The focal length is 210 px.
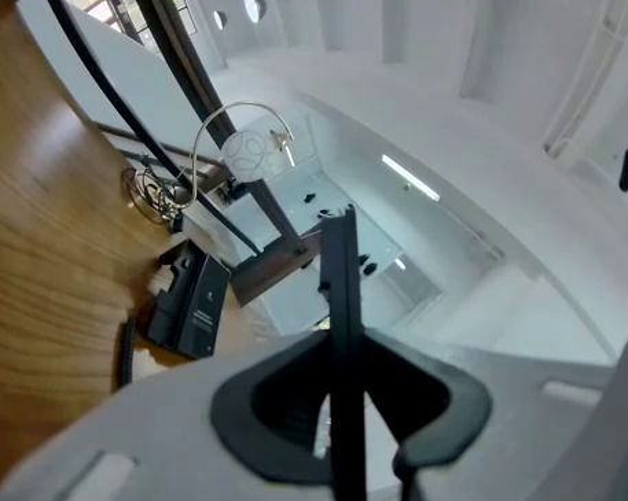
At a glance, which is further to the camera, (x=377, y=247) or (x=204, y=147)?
(x=377, y=247)

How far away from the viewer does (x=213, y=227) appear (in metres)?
3.839

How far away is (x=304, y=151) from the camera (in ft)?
14.096

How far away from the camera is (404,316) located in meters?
3.776

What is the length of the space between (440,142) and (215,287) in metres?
2.218

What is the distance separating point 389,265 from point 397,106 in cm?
263.5

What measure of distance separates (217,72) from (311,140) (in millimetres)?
3335

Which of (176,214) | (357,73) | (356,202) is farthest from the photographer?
(356,202)

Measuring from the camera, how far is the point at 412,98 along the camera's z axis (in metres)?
2.039

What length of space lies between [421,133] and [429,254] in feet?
7.693

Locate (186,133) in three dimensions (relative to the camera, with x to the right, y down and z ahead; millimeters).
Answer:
(-1376, -1183, 1828)

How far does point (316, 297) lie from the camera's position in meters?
3.643

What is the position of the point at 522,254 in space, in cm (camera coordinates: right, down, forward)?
(159.9, 7.5, 114.6)

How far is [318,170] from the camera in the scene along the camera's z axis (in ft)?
15.710

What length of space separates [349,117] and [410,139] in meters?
0.787

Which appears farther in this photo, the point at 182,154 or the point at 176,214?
the point at 182,154

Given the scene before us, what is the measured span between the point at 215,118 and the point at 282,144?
254 millimetres

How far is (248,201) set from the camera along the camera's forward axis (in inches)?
187.40

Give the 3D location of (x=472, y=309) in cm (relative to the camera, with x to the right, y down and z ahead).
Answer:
(198.6, 80.9, 218.3)

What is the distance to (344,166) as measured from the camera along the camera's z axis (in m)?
4.525

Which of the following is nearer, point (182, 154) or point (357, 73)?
point (182, 154)

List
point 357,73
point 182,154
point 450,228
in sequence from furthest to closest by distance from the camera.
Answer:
point 450,228 > point 357,73 > point 182,154

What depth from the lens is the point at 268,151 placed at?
520 mm
